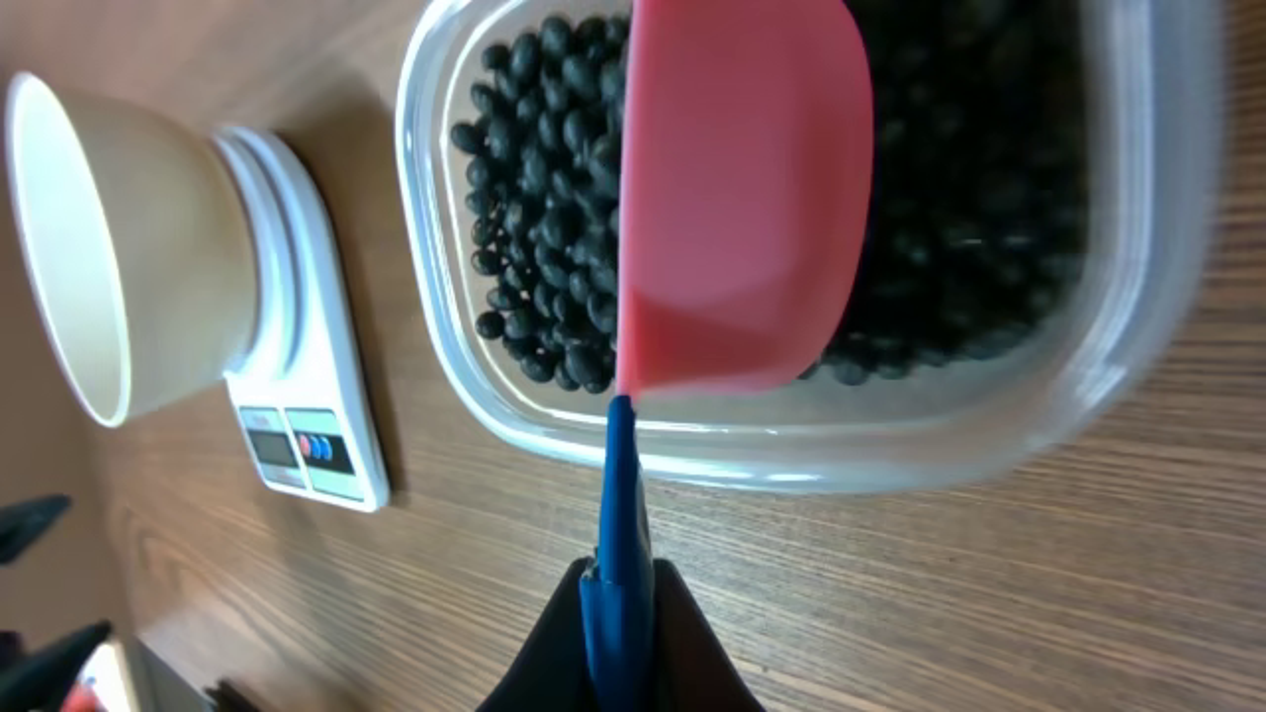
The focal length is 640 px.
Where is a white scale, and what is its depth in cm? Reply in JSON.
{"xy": [297, 388], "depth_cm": 35.9}
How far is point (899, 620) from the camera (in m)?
0.187
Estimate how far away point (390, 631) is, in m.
0.402
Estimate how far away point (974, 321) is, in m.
0.121
